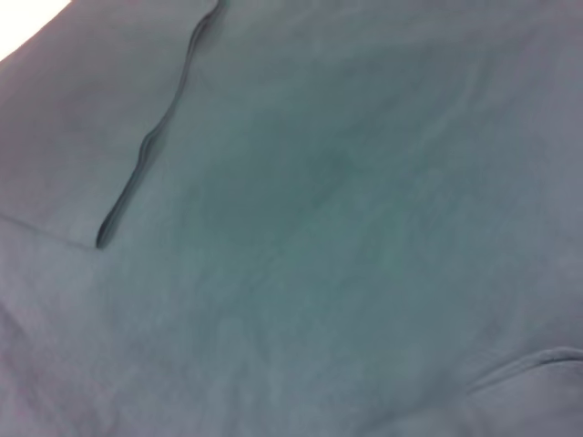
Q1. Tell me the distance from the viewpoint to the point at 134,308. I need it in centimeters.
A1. approximately 27.9 cm

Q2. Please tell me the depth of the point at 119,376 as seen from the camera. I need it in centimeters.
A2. approximately 26.6 cm

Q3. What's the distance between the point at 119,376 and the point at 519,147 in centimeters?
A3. approximately 22.4 cm

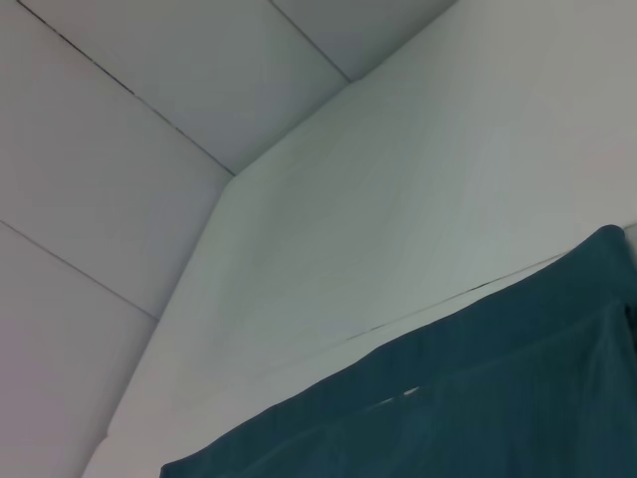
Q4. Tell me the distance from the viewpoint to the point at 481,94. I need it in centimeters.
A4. approximately 66.1 cm

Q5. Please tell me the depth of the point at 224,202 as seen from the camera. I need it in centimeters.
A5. approximately 121.1 cm

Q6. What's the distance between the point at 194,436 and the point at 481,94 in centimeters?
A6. approximately 49.7 cm

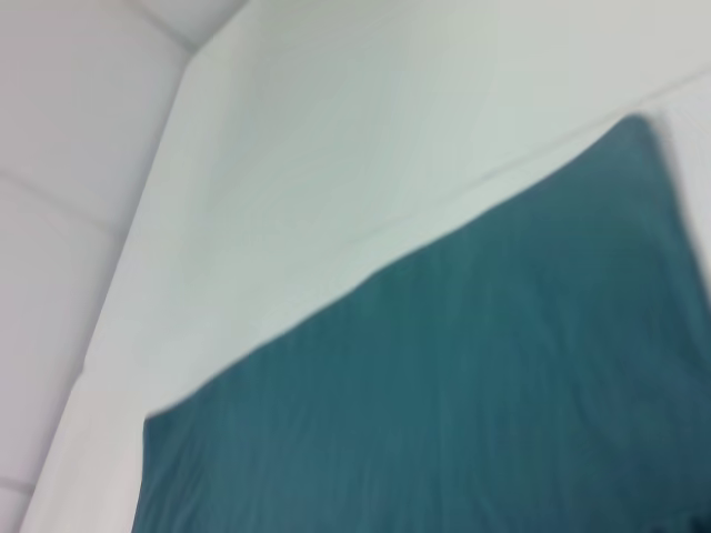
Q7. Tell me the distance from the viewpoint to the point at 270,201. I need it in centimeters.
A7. approximately 71.4 cm

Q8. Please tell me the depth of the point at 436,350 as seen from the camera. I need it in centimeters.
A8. approximately 42.6 cm

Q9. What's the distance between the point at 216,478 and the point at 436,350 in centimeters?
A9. approximately 24.1 cm

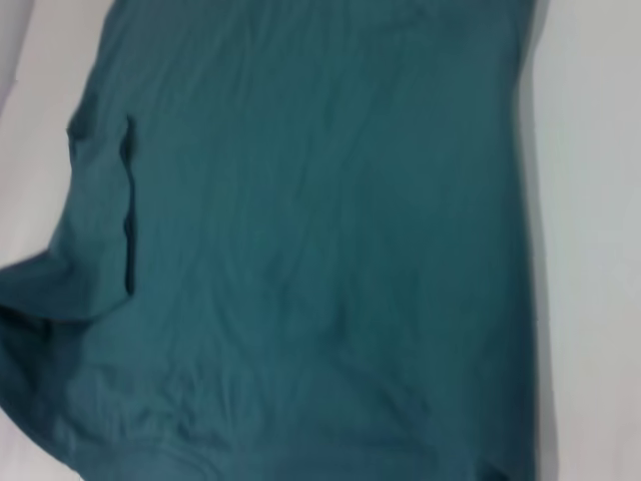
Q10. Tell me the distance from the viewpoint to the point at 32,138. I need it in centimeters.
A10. approximately 74.8 cm

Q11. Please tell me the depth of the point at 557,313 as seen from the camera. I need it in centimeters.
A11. approximately 24.6 cm

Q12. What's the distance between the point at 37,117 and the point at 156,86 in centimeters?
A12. approximately 29.5 cm

